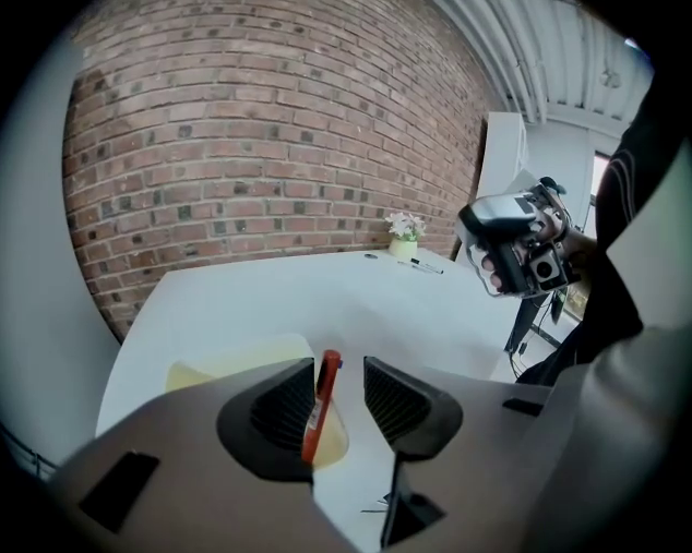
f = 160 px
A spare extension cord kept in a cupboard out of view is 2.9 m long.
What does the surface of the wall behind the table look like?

It has staggered rows of reddish-brown blocks, some darker, with pale lines between them.

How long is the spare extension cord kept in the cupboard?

2.9 m

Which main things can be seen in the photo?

red pen, black gripper jaws, white table, potted flowers, pens, handheld device, brick wall

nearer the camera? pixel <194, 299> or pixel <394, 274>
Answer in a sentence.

I'd say pixel <194, 299>.

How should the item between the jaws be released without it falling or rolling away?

Lower it until it rests on the surface, then open the jaws slowly.

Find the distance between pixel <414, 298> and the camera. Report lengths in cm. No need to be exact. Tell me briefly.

Around 42 cm.

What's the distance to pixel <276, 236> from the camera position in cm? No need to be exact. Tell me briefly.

53 cm or so.

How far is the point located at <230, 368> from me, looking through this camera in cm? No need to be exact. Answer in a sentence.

I'd say 19 cm.

